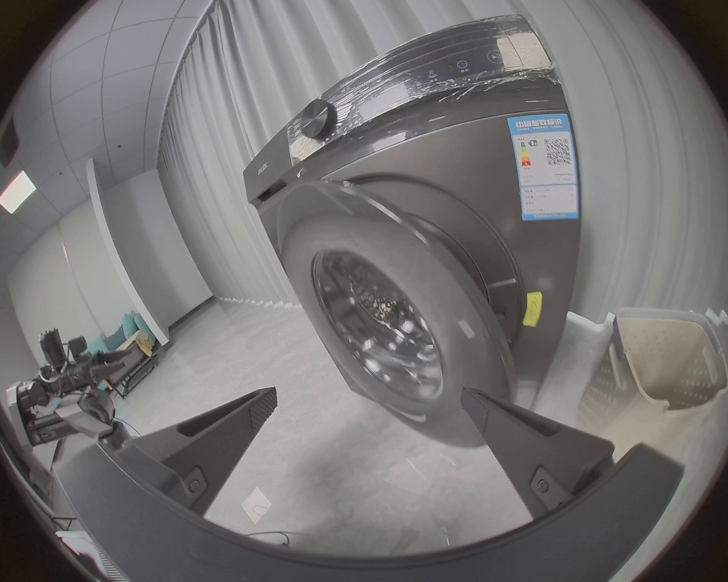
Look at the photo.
Which is at a greater distance from the camera, the point at (234, 172) or the point at (498, 313)?
(1) the point at (234, 172)
(2) the point at (498, 313)
(1) the point at (234, 172)
Need depth of the point at (204, 226) from the camera.
(1) 6.3 ft
(2) 3.1 ft
(3) 1.6 ft
(1) 6.3 ft
What's the camera depth reading for the point at (217, 334)?
(1) 10.8 ft
(2) 1.8 ft
(3) 5.9 ft
(4) 3.2 ft
(3) 5.9 ft
Does the camera see the point at (258, 297) at a greater distance than the point at (283, 324)?
(1) No
(2) Yes
(2) Yes
